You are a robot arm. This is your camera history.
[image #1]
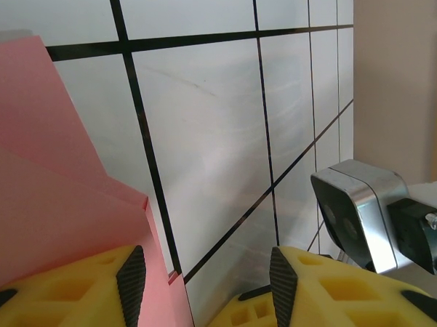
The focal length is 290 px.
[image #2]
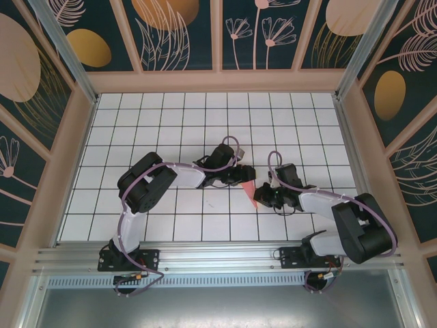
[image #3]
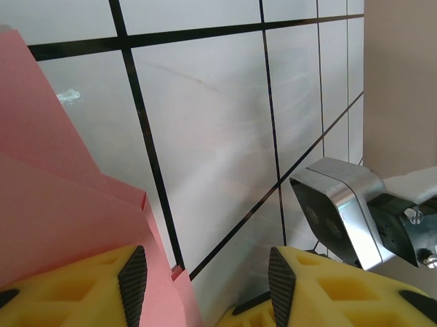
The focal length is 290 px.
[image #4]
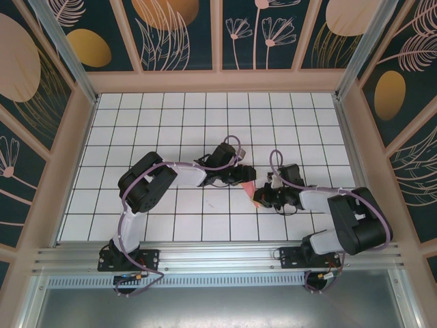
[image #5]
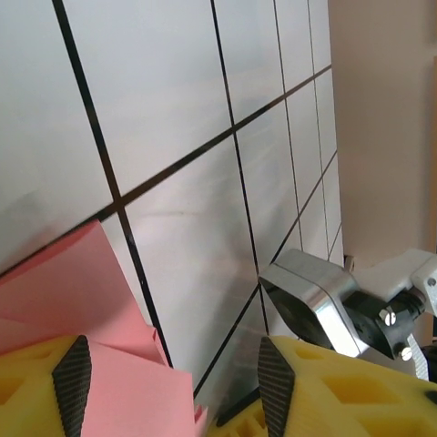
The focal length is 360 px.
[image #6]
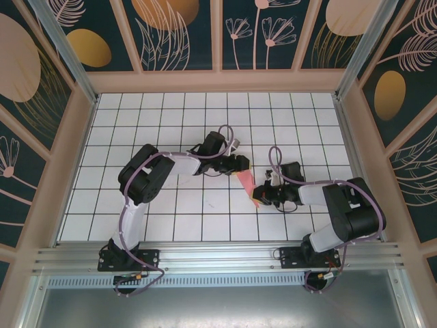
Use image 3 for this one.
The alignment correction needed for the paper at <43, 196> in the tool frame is 44 millimeters left and 29 millimeters up.
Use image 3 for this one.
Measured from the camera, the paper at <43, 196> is 76 millimeters away.
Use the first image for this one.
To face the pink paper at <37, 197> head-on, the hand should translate 44 millimeters left and 29 millimeters up.
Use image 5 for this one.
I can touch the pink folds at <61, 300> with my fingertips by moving 31 millimeters left, 8 millimeters up and 10 millimeters forward.
